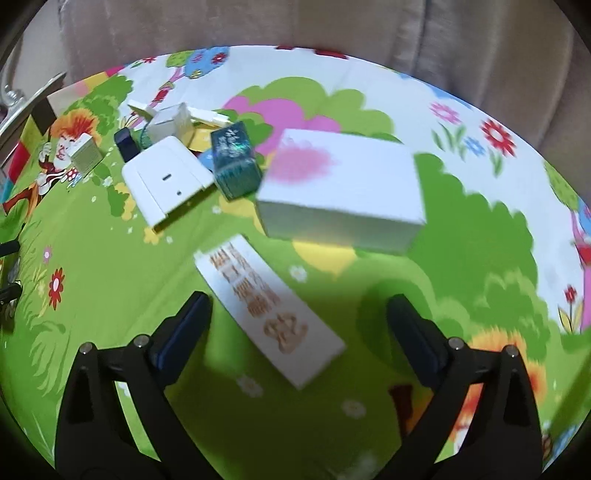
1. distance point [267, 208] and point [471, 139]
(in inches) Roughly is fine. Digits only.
8
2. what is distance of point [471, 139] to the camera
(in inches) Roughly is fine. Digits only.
6
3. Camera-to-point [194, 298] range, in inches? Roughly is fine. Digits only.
4
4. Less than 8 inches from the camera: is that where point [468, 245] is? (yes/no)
yes
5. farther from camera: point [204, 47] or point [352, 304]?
point [204, 47]
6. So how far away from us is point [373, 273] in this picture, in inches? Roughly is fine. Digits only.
5
